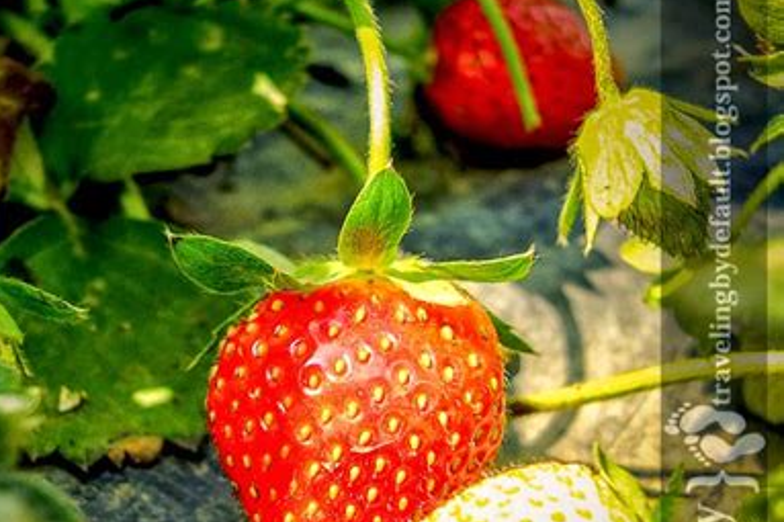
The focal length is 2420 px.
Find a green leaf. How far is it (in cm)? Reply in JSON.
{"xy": [166, 89], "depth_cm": 35.5}
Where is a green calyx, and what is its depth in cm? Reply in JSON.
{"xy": [641, 172], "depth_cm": 29.9}
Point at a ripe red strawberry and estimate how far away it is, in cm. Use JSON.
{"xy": [351, 426], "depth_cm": 28.9}
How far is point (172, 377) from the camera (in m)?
0.333
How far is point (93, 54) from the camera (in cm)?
35.5
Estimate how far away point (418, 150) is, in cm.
40.0
